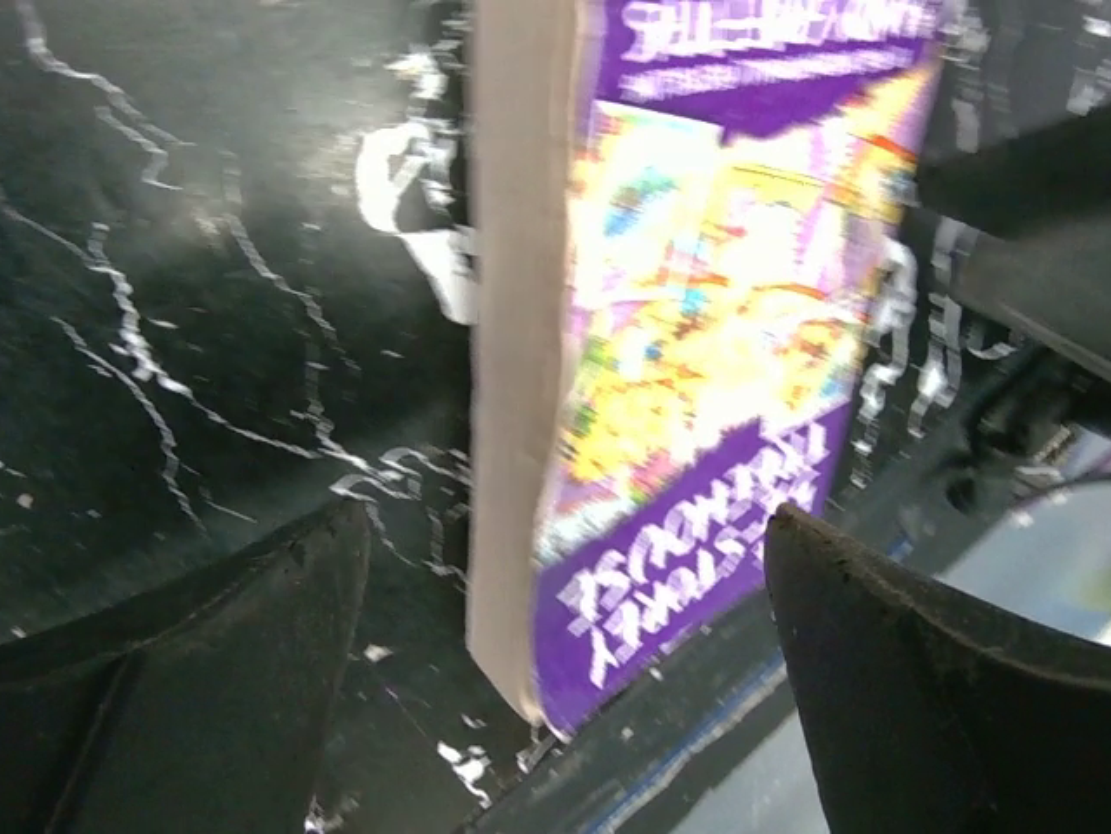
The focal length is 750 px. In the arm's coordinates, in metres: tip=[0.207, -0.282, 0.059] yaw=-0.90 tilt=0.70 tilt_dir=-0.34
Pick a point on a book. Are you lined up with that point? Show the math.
Book: pixel (698, 125)
Going straight down, the gripper lands at: (482, 442)
Error right in the image ≈ 0.050 m
Error up in the image ≈ 0.066 m
Image right, in the arm's axes = (cos(yaw), sin(yaw)) = (cos(-0.90), sin(-0.90)) = (0.622, -0.783)
Image up, in the arm's axes = (-sin(yaw), cos(yaw)) = (0.783, 0.622)
Move = error right × image right + error up × image up = 0.050 × (0.622, -0.783) + 0.066 × (0.783, 0.622) = (0.083, 0.002) m
Goal = tip + move = (0.207, -0.282) + (0.083, 0.002) = (0.290, -0.280) m
Length of the move = √(0.083² + 0.002²) = 0.083 m
Lined up (within 0.02 m)? 0.083 ≥ 0.02, so no
